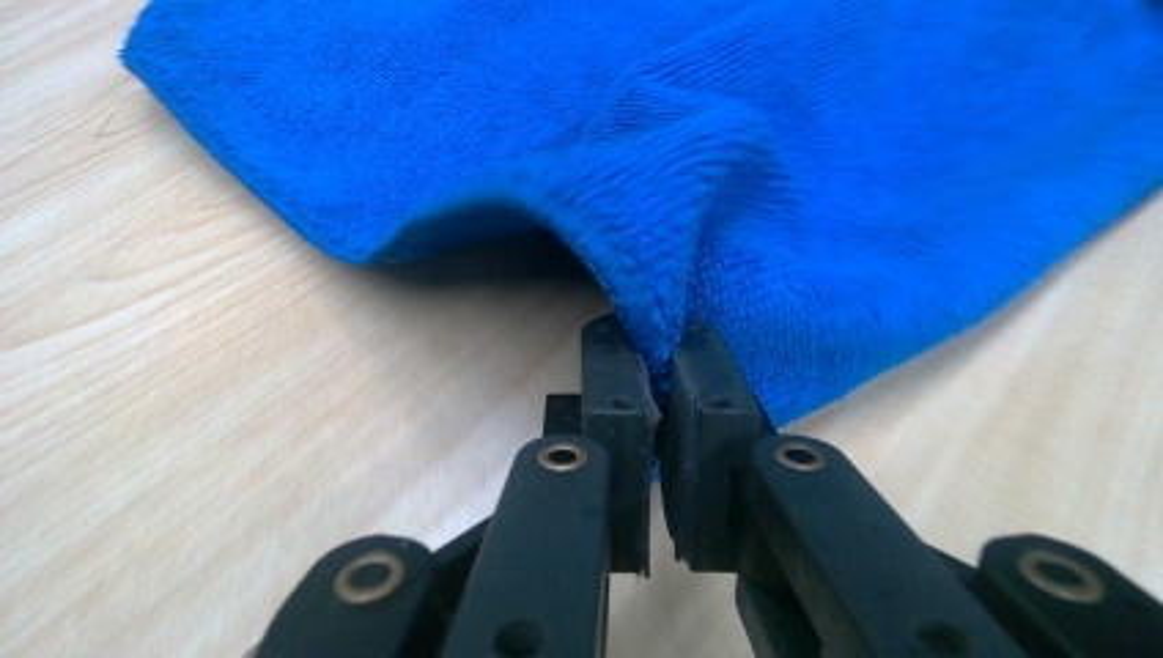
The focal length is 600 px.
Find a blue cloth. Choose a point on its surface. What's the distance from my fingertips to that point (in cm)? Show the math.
Where the fingertips would meet: at (633, 368), depth ~ 11.4 cm
Blue cloth: at (813, 171), depth ~ 15.5 cm
Ahead = object depth - fingertip depth = 15.5 - 11.4 = 4.1 cm
Right of the fingertips ~ 5.1 cm
Down from the fingertips ~ -4.9 cm
Straight-line distance = sqrt(ahead**2 + right**2 + down**2) = sqrt(4.1**2 + 5.1**2 + (-4.9)**2) = 8.2 cm
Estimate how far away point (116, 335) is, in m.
0.143
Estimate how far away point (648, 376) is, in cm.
9.4
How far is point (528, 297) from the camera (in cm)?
14.8
